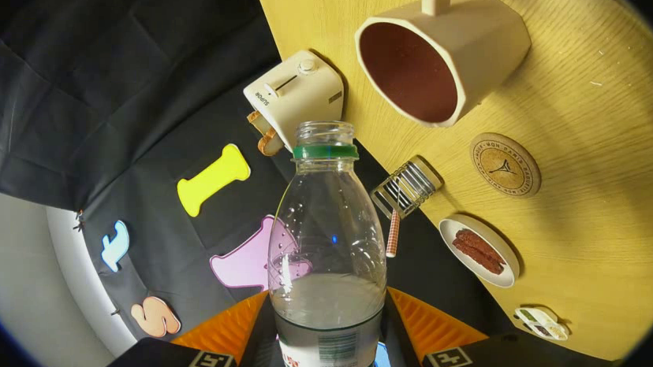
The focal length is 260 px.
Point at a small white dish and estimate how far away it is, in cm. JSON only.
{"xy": [457, 221], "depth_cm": 41.3}
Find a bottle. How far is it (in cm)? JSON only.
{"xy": [327, 245], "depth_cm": 10.5}
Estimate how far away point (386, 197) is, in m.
0.447
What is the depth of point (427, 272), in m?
0.632
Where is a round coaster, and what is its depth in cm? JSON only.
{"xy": [502, 160], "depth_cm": 24.7}
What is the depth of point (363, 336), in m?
0.104
